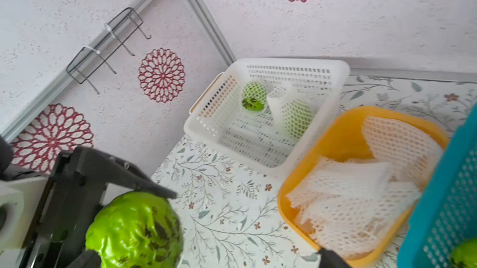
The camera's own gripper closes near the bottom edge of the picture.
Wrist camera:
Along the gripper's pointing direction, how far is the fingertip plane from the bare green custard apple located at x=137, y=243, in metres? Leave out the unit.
0.042

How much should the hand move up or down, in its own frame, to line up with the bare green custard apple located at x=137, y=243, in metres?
down by 0.040

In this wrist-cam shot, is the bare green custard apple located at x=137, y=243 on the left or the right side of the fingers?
left

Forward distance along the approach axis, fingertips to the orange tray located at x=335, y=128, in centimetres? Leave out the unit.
34.6

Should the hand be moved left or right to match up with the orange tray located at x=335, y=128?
right

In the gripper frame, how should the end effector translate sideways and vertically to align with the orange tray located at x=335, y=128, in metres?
right by 0.232 / down by 0.118

